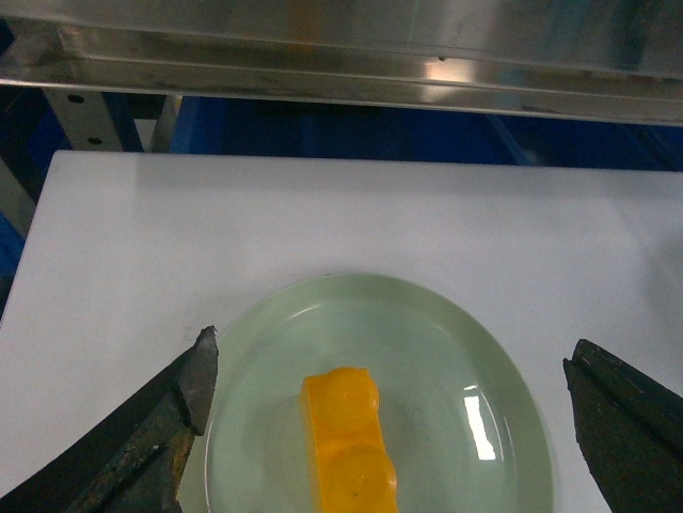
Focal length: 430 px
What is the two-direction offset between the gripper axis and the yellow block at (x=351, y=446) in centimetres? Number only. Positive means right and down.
-0.7, 7.4
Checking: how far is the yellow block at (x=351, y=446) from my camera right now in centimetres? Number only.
16.7
